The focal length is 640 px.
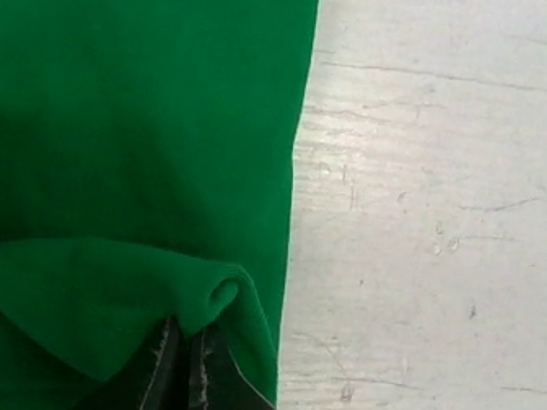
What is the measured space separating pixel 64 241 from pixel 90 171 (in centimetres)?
1.9

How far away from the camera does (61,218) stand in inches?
6.42

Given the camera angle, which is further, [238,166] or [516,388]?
[516,388]

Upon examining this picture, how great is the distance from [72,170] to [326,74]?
0.08 m

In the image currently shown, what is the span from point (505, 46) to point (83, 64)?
0.12 meters

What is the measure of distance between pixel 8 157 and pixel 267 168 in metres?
0.07

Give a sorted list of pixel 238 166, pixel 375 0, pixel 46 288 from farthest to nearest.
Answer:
pixel 375 0
pixel 238 166
pixel 46 288

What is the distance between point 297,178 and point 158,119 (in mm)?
48

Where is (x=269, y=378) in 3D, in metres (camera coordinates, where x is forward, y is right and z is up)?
(0.171, -0.001, -0.047)

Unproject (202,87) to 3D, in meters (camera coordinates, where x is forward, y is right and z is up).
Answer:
(0.166, -0.018, 0.030)

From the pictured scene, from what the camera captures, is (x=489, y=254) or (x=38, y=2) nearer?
(x=38, y=2)

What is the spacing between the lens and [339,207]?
0.19 meters

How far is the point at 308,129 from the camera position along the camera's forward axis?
19.1 cm

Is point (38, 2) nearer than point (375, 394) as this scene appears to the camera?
Yes

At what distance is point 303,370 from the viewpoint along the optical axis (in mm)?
195

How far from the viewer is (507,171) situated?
0.672 ft

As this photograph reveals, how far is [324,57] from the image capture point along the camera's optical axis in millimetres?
191

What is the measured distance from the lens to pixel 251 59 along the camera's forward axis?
0.17 m

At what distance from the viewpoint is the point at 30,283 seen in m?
0.15

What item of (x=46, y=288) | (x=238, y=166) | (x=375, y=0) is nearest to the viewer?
(x=46, y=288)

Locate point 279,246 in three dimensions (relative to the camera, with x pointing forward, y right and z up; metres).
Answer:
(0.181, 0.001, -0.012)

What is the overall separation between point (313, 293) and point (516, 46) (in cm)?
9.6

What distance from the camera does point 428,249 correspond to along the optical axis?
0.20m
